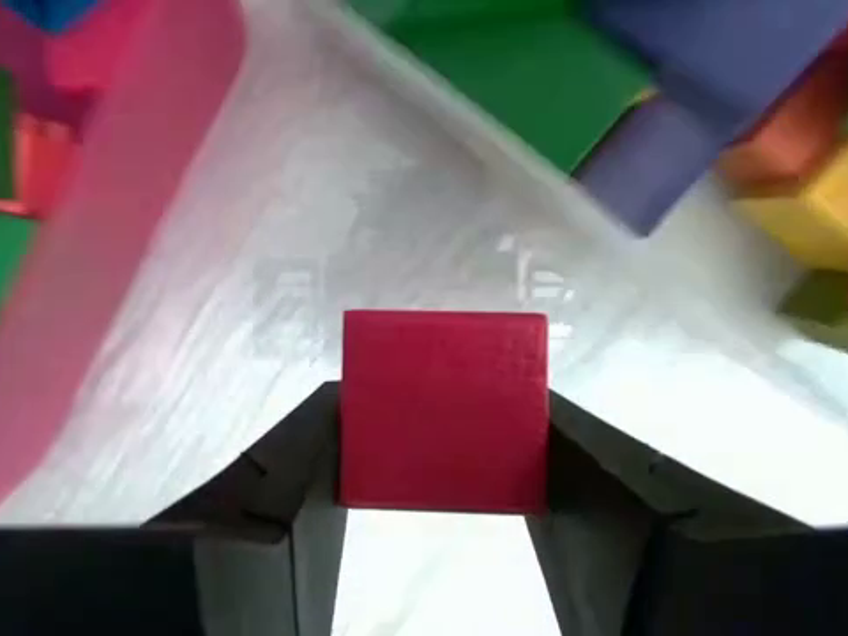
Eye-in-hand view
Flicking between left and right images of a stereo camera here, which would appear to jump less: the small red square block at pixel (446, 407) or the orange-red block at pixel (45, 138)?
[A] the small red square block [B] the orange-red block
[B] the orange-red block
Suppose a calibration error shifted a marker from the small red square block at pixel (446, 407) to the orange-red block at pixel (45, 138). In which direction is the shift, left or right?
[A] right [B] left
[B] left
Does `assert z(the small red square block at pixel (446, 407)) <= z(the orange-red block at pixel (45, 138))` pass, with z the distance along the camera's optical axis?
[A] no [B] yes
[B] yes
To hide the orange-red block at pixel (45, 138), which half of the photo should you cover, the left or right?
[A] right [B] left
[B] left
